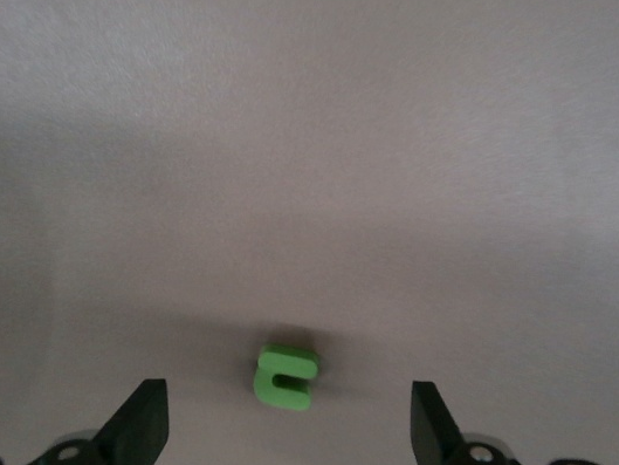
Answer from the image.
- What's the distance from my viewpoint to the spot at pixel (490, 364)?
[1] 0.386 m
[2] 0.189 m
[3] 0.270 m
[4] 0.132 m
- [2]
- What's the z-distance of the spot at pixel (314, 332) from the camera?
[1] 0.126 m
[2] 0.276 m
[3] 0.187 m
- [3]
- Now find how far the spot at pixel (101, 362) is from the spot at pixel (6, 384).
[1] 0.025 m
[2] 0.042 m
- [2]
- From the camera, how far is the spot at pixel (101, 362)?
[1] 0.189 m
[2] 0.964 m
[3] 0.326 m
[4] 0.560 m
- [1]
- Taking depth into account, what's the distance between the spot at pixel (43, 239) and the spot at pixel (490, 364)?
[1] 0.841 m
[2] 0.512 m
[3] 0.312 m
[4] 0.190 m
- [4]
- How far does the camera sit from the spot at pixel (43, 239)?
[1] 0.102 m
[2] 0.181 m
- [2]
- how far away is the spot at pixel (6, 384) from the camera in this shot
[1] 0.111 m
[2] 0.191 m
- [2]
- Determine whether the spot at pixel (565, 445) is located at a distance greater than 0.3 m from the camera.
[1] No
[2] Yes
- [1]
